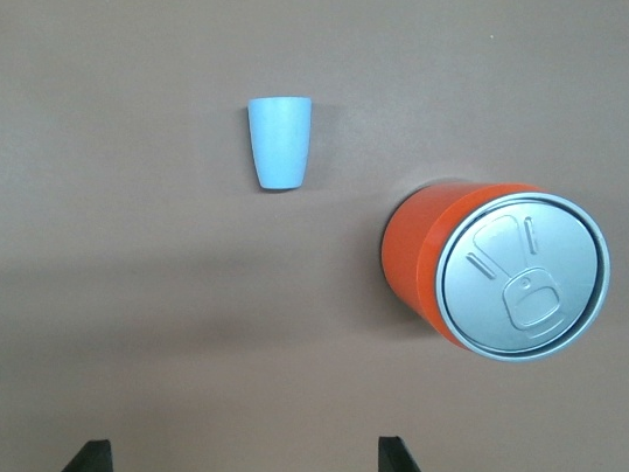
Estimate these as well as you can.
State whether the orange can at <502, 263> appears left or right of the gripper.
Answer:
Right
Gripper-to-light-blue cup at <279, 119> alignment offset, please.
Answer:
1.9 cm right, 20.2 cm up
how far do the fingers have to go forward to get to the light-blue cup at <279, 119>
Answer:
38.4 cm
gripper cam: up or down to line up with the orange can at <502, 263>?
Answer:
Up
